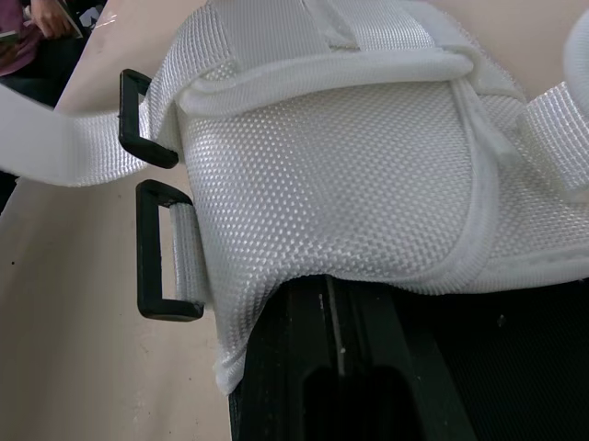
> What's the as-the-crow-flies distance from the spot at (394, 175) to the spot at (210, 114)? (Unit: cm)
4.3
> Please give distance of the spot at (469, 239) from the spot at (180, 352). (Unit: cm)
10.0
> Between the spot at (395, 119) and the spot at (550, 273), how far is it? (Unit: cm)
4.6
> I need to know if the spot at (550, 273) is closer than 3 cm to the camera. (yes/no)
No.
